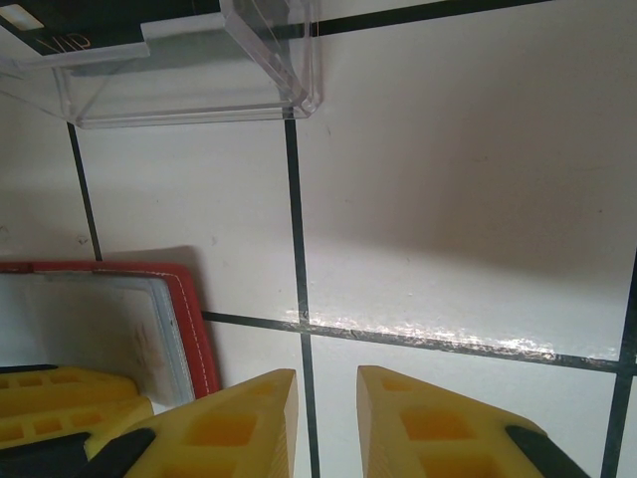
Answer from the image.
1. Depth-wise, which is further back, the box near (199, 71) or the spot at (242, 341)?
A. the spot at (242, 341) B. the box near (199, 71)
A
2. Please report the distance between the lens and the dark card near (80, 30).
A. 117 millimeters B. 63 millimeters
A
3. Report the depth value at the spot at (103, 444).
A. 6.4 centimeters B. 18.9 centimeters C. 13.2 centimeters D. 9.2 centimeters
C
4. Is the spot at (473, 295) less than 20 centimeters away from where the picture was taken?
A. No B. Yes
B
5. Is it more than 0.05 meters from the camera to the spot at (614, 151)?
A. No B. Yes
B
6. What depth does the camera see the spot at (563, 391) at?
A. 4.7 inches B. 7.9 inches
A
